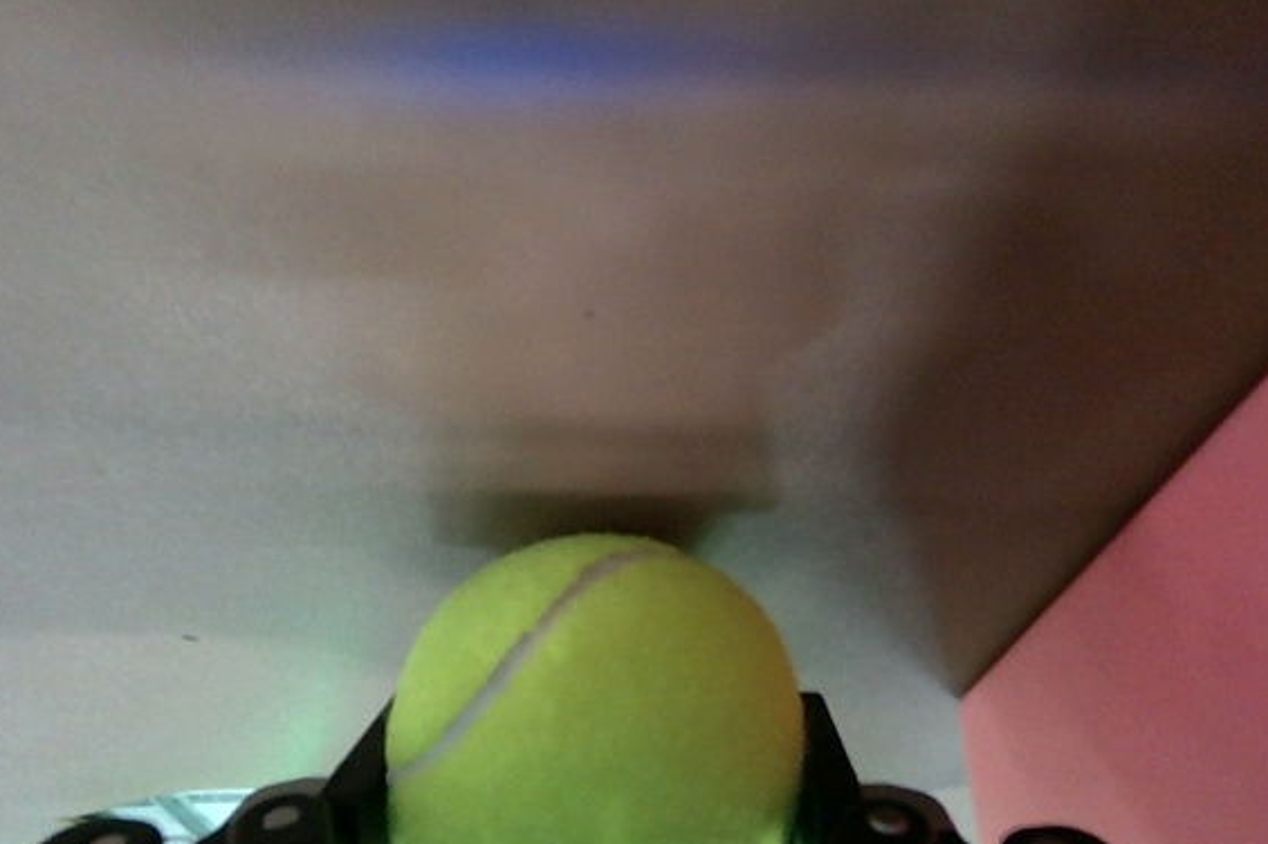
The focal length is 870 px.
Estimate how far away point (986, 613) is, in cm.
17.7
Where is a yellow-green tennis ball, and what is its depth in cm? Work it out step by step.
Location: (593, 723)
Edges: (387, 741), (802, 741)
Size in the image = 802 − 387 = 415 px
True size ≈ 6.0 cm
Distance = focal length × true size / size in the image = 870 × 6.0 / 415 = 12.6 cm
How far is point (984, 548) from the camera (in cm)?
15.7
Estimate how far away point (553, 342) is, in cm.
11.1
